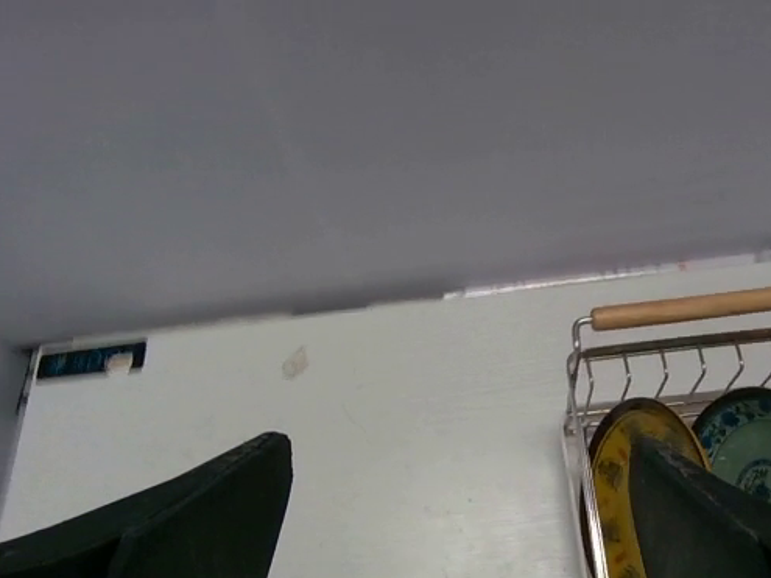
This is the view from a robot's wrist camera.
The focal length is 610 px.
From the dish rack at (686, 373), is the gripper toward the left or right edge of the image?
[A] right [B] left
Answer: B
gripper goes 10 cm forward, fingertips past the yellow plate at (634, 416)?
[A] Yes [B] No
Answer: B
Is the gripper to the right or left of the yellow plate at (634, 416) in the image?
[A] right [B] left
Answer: B
